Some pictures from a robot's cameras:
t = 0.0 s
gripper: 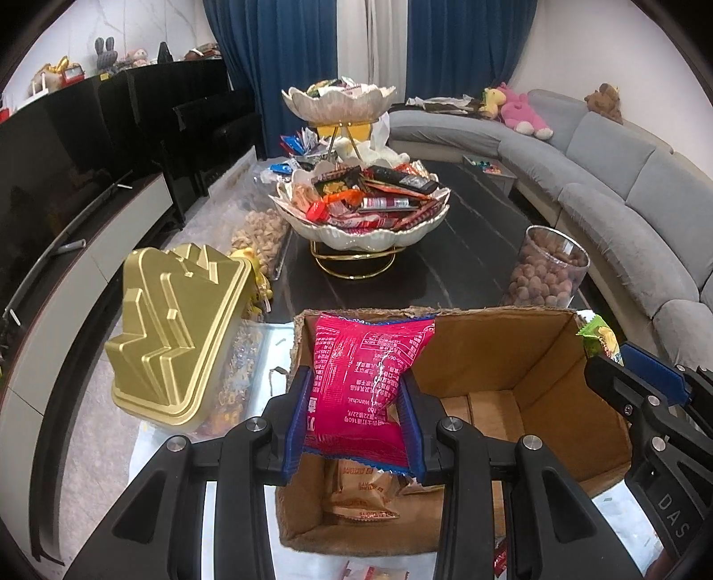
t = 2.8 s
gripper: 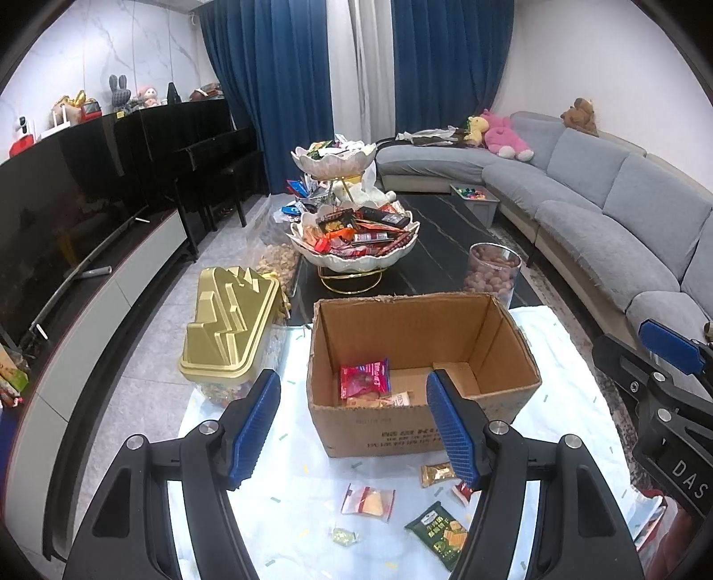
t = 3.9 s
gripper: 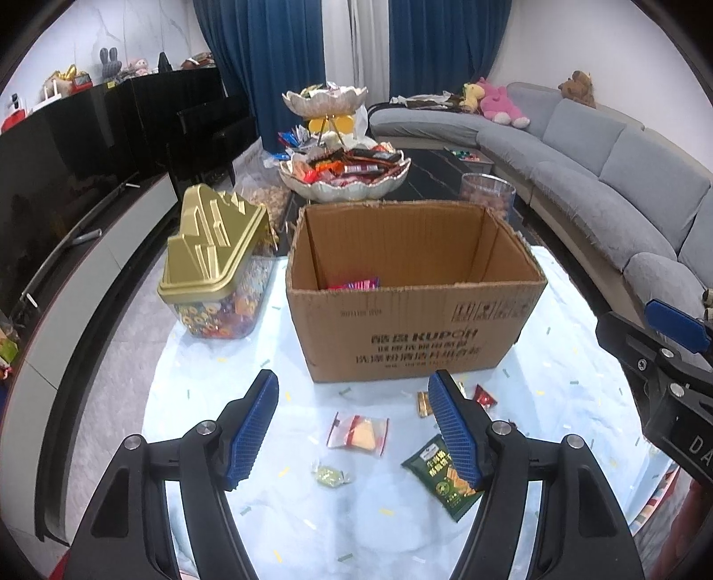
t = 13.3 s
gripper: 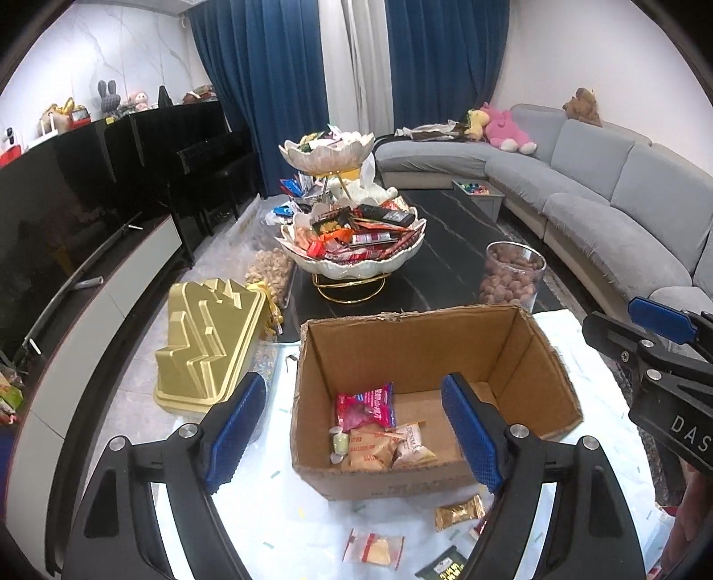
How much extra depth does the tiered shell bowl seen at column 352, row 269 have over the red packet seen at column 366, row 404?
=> 12.1 centimeters
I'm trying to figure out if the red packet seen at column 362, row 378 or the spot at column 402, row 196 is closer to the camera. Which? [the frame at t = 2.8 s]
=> the red packet seen at column 362, row 378
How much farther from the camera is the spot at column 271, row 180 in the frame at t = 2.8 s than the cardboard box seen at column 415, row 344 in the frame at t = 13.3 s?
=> 212.5 centimeters
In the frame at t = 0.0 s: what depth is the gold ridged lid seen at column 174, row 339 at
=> 20.1 centimeters
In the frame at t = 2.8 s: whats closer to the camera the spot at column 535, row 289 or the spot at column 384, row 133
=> the spot at column 535, row 289
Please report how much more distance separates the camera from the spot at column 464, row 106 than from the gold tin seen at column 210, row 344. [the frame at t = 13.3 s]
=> 167.8 centimeters
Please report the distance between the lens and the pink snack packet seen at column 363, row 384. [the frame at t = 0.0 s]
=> 9.7 centimeters
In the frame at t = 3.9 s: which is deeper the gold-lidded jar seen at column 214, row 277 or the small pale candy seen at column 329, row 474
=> the gold-lidded jar
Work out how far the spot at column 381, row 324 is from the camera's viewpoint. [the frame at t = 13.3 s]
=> 26.9 centimeters
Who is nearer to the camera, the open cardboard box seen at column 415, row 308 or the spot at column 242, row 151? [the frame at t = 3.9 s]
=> the open cardboard box seen at column 415, row 308
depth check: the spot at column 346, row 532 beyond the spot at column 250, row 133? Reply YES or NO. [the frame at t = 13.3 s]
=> NO
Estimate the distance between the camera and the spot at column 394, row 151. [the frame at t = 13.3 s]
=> 165.7 centimeters
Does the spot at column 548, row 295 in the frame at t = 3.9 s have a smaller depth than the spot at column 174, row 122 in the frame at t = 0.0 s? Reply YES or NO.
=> YES
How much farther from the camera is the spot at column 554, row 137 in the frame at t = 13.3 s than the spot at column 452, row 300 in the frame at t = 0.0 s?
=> 97.8 centimeters
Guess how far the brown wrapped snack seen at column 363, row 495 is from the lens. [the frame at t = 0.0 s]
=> 18.1 centimeters
